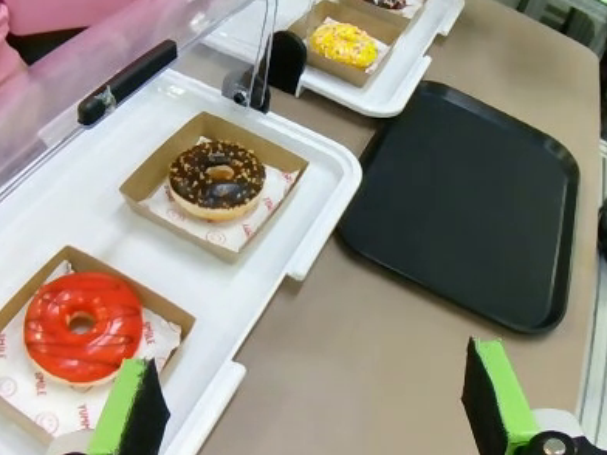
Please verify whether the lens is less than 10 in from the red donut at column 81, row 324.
No.
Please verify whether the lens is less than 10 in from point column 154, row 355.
No.
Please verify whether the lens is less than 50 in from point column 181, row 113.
Yes.
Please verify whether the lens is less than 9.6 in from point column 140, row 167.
No.
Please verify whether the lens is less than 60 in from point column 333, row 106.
Yes.
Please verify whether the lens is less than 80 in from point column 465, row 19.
Yes.
